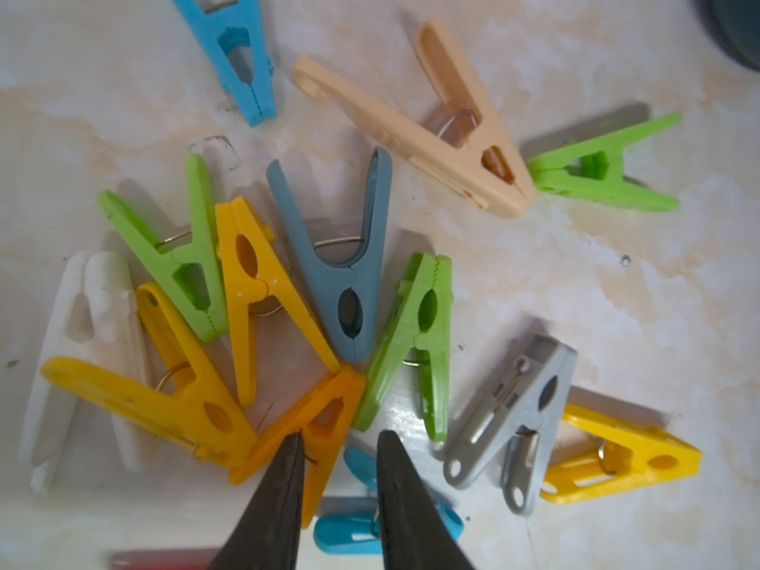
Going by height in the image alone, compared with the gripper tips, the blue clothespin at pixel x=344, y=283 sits higher.
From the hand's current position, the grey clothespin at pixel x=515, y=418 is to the right.
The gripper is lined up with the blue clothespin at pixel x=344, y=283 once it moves 0cm to the right and 5cm up.
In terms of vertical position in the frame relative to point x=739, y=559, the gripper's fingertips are further up.
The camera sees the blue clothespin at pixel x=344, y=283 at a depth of 9cm.
